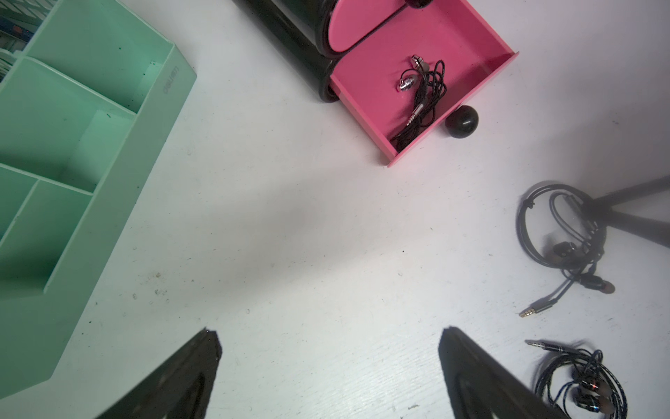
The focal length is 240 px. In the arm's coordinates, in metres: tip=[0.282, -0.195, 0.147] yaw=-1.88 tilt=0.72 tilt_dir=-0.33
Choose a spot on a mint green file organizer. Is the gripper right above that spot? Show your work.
Mint green file organizer: at (84, 114)
Going straight down, the gripper lands at: (329, 300)
Gap right in the image ≈ -0.245 m
Gap up in the image ≈ 0.171 m
Image right, in the arm's axes = (cos(yaw), sin(yaw)) = (cos(-1.88), sin(-1.88)) = (-0.304, -0.953)
Image up, in the arm's axes = (-sin(yaw), cos(yaw)) = (0.953, -0.304)
Move = gap right * image right + gap up * image up = -0.245 * (-0.304, -0.953) + 0.171 * (0.953, -0.304) = (0.237, 0.182) m
Goal = tip + move = (0.282, -0.195) + (0.237, 0.182) = (0.519, -0.013) m
Distance to move = sqrt(0.237^2 + 0.182^2) = 0.299 m
Lined up (within 0.02 m)? 0.299 >= 0.02, so no
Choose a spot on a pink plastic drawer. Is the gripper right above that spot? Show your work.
Pink plastic drawer: at (445, 31)
Going straight down, the gripper lands at: (329, 300)
Gap right in the image ≈ 0.140 m
Gap up in the image ≈ 0.283 m
Image right, in the arm's axes = (cos(yaw), sin(yaw)) = (cos(-1.88), sin(-1.88)) = (-0.304, -0.953)
Image up, in the arm's axes = (-sin(yaw), cos(yaw)) = (0.953, -0.304)
Move = gap right * image right + gap up * image up = 0.140 * (-0.304, -0.953) + 0.283 * (0.953, -0.304) = (0.227, -0.219) m
Goal = tip + move = (0.282, -0.195) + (0.227, -0.219) = (0.509, -0.414) m
Distance to move = sqrt(0.227^2 + (-0.219)^2) = 0.315 m
Lined up (within 0.02 m)? 0.315 >= 0.02, so no
